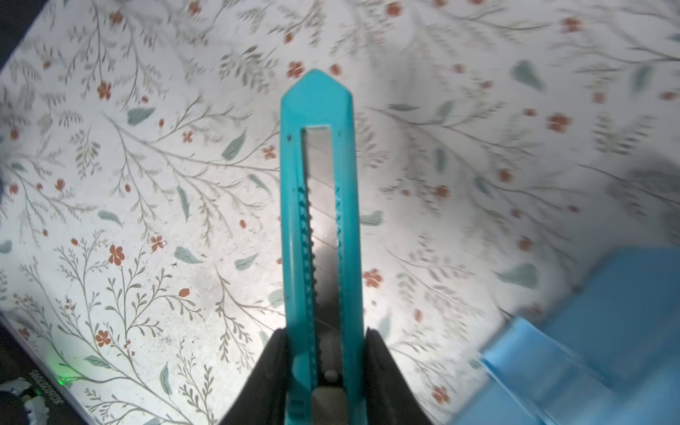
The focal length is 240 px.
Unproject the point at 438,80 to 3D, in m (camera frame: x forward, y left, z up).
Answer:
(0.215, -0.100, 0.108)

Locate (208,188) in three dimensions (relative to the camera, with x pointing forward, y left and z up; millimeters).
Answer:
(234, 118, 17)

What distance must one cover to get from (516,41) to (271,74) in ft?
0.733

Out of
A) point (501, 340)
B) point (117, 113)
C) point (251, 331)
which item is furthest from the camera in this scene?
point (117, 113)

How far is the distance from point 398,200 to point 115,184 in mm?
286

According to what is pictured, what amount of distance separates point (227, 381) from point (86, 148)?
26.8 cm

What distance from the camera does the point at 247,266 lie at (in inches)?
8.85

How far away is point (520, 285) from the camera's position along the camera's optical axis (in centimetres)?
19.8

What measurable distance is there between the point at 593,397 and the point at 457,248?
104 millimetres

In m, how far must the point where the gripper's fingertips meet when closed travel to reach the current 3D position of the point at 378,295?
0.126

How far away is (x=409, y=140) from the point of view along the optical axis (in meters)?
0.215

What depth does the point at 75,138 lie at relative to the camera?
0.837 feet

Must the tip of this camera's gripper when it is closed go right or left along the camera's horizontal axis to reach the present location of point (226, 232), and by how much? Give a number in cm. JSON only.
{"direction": "left", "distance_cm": 9.7}

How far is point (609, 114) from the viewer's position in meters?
0.198

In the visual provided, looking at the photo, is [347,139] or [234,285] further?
[234,285]

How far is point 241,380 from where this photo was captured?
8.62 inches

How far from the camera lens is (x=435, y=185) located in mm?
210

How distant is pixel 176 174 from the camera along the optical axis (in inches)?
9.41

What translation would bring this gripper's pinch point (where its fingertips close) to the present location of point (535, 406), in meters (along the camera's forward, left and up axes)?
(0.051, -0.129, -0.064)

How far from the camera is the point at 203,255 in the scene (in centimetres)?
23.0

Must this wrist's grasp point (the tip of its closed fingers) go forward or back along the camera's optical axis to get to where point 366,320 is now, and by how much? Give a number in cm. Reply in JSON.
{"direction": "forward", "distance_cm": 11.6}

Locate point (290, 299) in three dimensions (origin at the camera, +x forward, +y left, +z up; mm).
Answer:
(79, 13, -29)

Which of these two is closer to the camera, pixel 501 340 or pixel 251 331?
pixel 501 340

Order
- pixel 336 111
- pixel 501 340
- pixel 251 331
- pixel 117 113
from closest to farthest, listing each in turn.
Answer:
pixel 336 111, pixel 501 340, pixel 251 331, pixel 117 113

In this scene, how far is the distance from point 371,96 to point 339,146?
0.559 ft

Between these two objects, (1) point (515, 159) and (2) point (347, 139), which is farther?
(1) point (515, 159)

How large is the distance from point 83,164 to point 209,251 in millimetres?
168
